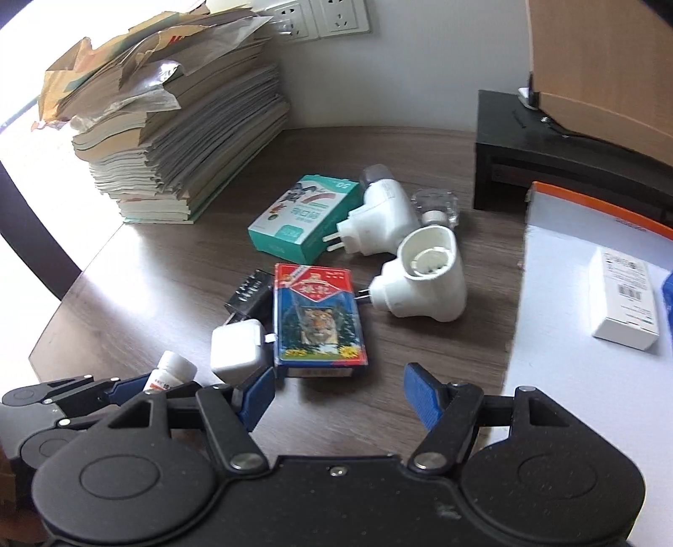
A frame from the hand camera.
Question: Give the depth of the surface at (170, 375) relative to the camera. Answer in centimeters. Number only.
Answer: 19.7

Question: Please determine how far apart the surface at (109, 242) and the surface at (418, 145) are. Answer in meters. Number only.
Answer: 0.529

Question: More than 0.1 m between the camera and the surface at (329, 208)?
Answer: yes

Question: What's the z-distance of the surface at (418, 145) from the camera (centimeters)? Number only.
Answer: 40.1

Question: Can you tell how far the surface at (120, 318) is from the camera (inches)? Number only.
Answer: 12.2

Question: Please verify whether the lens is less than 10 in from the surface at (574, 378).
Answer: yes

